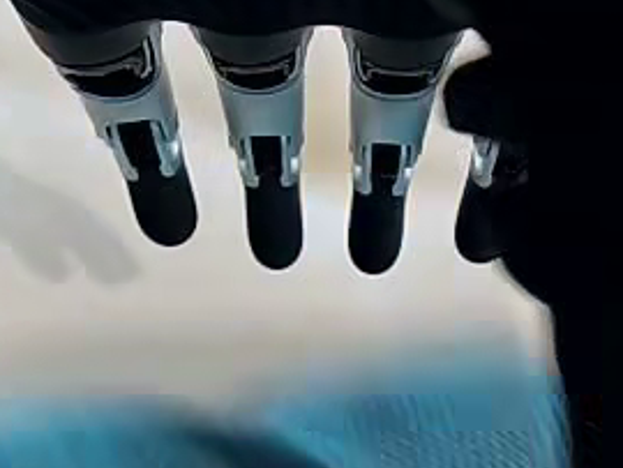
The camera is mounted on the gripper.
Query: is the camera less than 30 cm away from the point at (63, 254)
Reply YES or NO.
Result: YES
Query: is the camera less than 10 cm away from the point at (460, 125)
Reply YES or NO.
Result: YES
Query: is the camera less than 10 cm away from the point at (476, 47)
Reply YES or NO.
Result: NO
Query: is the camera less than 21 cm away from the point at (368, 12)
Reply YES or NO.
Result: YES
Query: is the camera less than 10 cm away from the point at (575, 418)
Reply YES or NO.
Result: YES
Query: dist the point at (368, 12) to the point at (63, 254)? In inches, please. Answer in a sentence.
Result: A straight line from the point at (368, 12) to the point at (63, 254) would be 4.9 in long.
